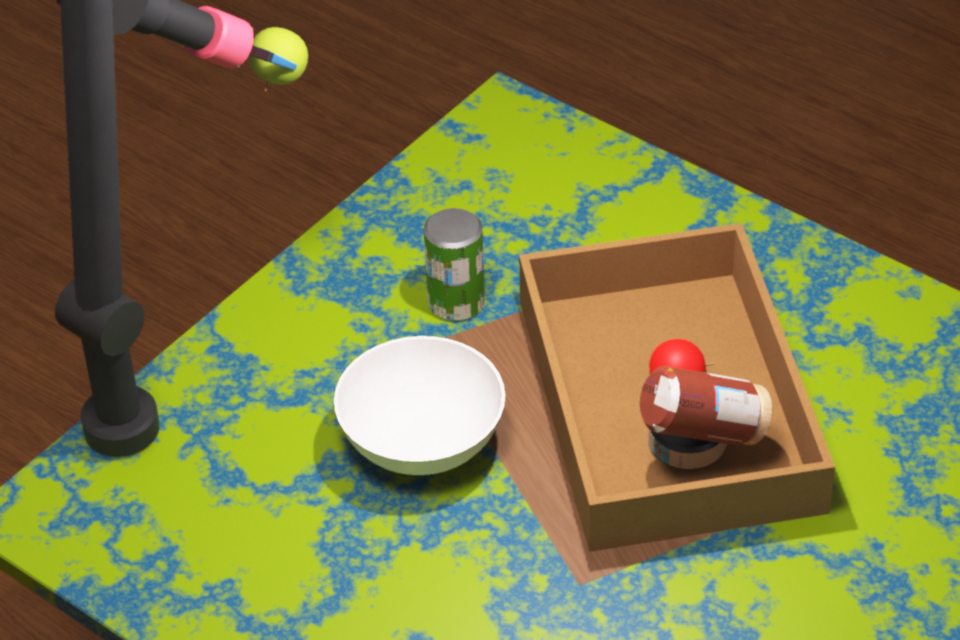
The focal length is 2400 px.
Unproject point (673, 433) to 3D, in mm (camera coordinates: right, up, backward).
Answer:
(202, -118, -2502)

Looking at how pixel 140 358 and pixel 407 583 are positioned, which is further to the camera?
pixel 140 358

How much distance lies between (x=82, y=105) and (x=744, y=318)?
83.0 cm

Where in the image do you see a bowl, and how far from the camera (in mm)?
(419, 404), 2659 mm

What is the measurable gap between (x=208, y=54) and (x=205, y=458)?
0.451 metres

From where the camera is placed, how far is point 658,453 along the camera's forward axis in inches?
101.82

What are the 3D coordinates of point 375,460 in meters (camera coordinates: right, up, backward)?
(-0.111, -0.149, -2.543)

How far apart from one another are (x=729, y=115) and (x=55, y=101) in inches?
46.16

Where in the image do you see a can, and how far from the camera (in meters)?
[454,264], 2.691 meters

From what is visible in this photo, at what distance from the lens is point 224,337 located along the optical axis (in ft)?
9.022

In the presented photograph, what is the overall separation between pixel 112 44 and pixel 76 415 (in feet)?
4.720

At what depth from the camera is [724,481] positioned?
2.478m

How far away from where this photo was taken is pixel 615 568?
249.6cm

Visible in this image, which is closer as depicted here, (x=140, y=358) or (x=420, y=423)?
(x=420, y=423)

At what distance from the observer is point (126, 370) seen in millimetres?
2564

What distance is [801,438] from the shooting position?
257.6 centimetres

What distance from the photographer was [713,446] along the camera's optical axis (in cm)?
256.7

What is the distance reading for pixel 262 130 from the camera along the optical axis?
4.127 m

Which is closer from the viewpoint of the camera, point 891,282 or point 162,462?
point 162,462
